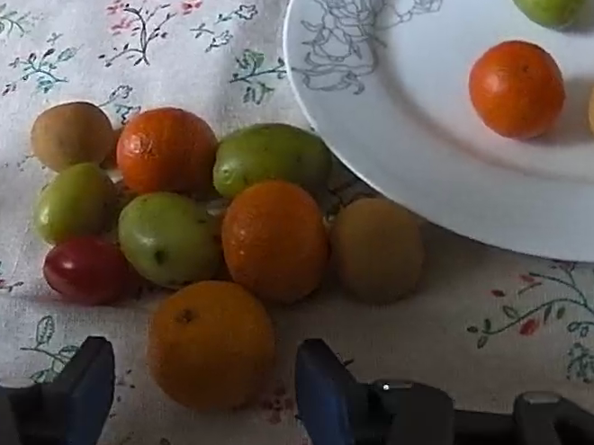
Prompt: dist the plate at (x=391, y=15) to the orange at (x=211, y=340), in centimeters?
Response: 14.9

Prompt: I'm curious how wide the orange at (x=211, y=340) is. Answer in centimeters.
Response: 3.2

